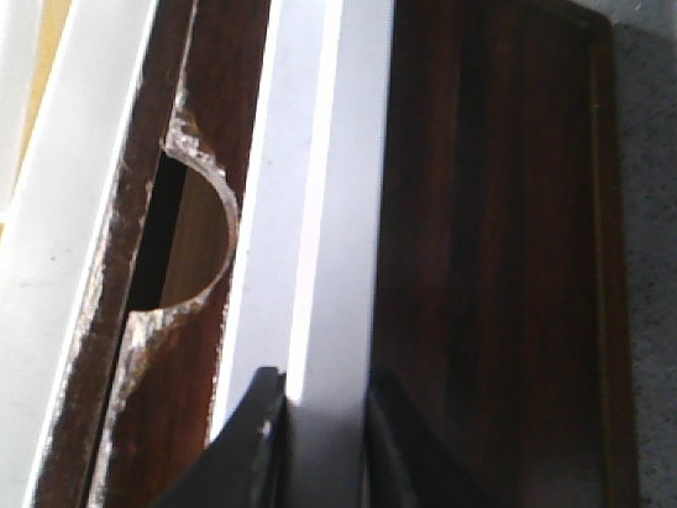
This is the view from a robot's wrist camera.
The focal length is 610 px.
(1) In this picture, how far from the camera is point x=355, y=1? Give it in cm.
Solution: 11.7 centimetres.
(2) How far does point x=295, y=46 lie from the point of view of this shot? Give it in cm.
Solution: 15.1 centimetres.
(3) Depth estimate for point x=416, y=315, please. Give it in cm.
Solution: 22.6 centimetres.
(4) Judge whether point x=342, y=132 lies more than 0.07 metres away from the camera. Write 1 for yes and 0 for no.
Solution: 1
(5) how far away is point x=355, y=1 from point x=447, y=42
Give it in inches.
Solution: 6.0 inches.
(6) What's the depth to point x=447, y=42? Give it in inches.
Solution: 10.2 inches.
